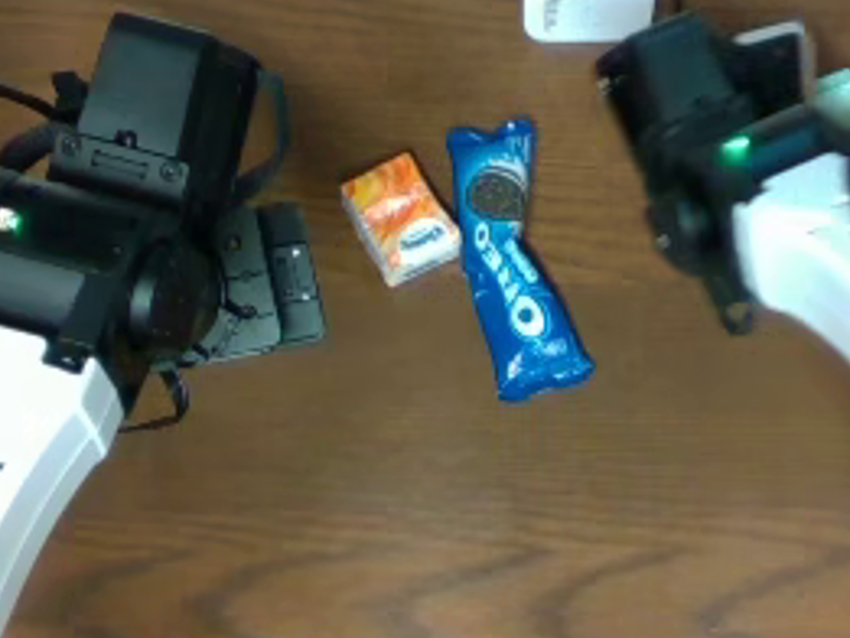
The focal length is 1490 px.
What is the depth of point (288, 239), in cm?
68.5
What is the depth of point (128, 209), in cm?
48.3
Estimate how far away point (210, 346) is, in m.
0.66
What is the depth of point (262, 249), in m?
0.66
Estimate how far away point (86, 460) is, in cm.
48.6
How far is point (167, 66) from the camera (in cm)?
53.1
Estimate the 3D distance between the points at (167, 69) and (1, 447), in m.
0.16
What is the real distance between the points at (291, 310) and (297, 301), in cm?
0.5
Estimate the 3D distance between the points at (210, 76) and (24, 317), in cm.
13.5
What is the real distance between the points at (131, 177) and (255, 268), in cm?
13.1
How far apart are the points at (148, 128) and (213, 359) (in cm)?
15.0
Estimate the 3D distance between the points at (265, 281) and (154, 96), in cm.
14.2
